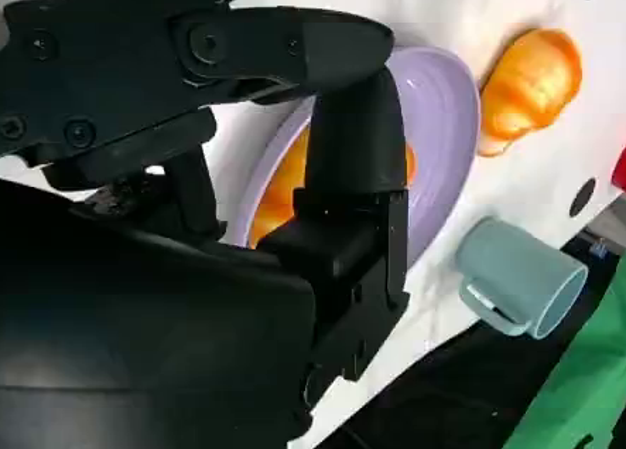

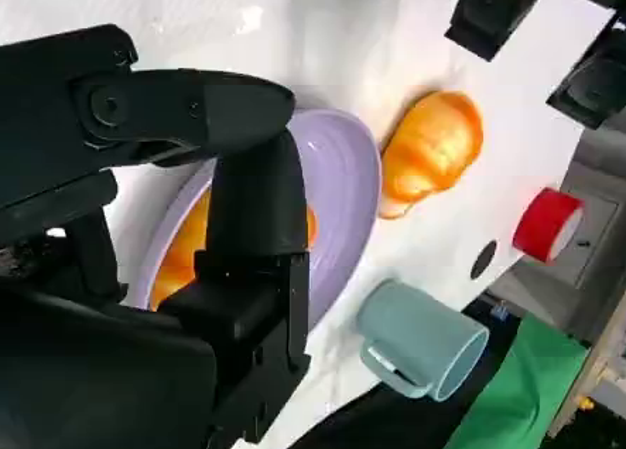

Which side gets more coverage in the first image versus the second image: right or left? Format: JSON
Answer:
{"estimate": "left"}
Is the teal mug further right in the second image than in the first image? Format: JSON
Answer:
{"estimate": "no"}
